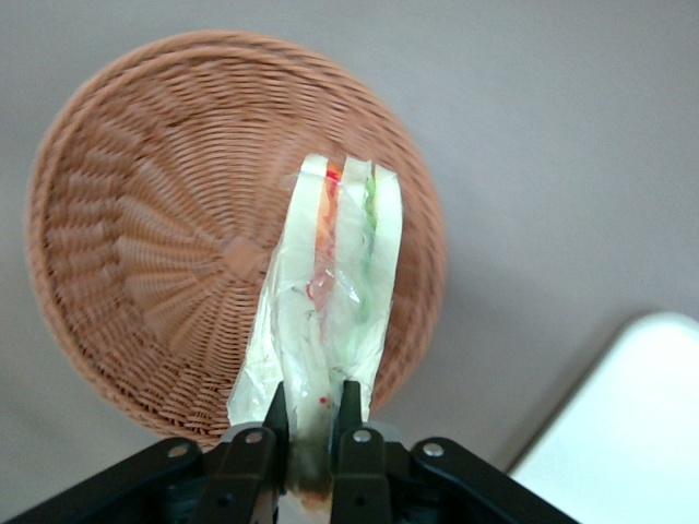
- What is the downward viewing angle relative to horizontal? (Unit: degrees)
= 78
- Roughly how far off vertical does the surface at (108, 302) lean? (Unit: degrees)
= 34
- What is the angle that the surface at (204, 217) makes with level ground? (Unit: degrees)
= 1
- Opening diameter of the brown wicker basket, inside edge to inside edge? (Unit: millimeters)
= 267
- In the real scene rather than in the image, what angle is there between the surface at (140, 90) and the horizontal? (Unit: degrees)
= 55
